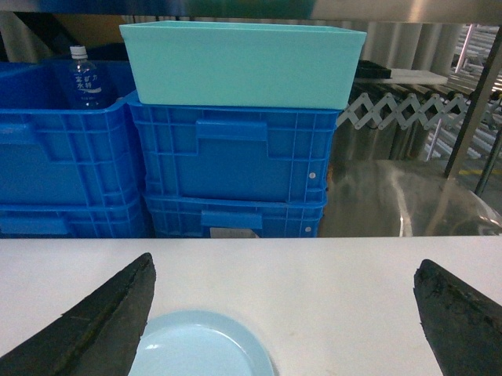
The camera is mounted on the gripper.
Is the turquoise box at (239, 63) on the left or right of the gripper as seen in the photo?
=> Left.
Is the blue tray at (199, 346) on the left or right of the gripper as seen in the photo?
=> Left.
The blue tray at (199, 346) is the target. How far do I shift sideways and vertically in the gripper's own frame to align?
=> Left 7.3 cm, down 25.1 cm.
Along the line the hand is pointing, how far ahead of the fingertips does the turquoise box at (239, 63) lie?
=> About 36.9 cm.
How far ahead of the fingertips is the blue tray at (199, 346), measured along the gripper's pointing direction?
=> About 14.1 cm.
